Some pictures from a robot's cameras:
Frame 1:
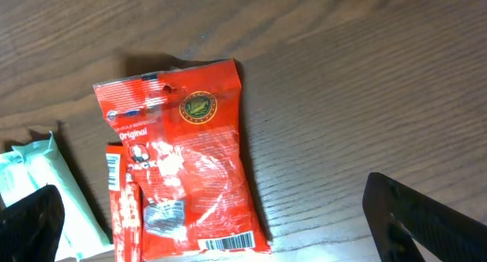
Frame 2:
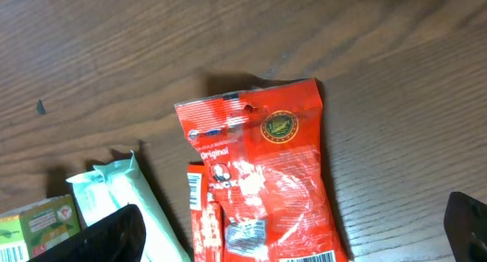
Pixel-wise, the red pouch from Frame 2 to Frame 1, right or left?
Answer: Left.
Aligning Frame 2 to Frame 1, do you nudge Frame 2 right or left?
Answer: Left.
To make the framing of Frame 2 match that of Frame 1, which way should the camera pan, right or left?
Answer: Right.
